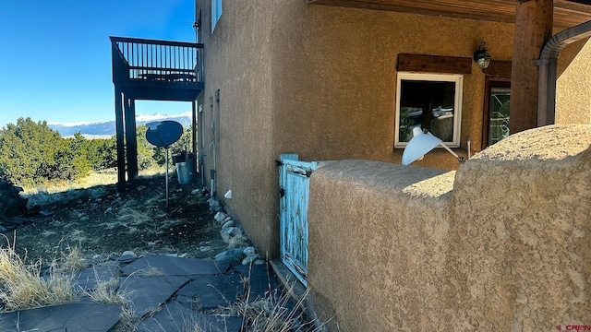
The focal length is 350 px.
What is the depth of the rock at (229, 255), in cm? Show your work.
Edge pixels: (214, 257), (244, 254)
True size ≈ 41.1 cm
Size in the image = √((244 - 214)² + (257 - 254)²) = 30 px
Distance = focal length × true size / size in the image = 350 × 41.1 / 30 = 479.5 cm
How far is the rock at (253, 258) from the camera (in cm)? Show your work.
Edge pixels: (242, 261), (262, 260)
True size ≈ 26.0 cm
Size in the image = √((262 - 242)² + (261 - 260)²) = 20 px
Distance = focal length × true size / size in the image = 350 × 26.0 / 20 = 455.0 cm
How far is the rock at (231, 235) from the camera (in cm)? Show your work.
Edge pixels: (221, 237), (240, 229)
True size ≈ 34.6 cm
Size in the image = √((240 - 221)² + (237 - 229)²) = 21 px
Distance = focal length × true size / size in the image = 350 × 34.6 / 21 = 576.7 cm
